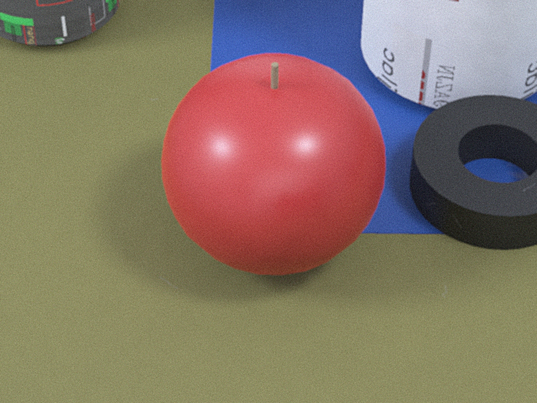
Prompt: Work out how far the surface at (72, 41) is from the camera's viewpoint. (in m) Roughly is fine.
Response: 0.61

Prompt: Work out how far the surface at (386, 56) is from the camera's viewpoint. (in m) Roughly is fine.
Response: 0.57

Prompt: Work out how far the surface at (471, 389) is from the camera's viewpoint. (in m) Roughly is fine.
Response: 0.48

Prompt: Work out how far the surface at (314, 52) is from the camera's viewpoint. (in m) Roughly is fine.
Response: 0.60

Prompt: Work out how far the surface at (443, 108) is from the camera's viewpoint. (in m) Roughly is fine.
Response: 0.55

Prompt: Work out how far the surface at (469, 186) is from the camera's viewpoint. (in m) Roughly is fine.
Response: 0.52

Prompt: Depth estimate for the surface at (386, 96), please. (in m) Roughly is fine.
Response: 0.59

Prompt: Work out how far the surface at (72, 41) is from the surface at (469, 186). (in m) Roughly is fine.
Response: 0.19

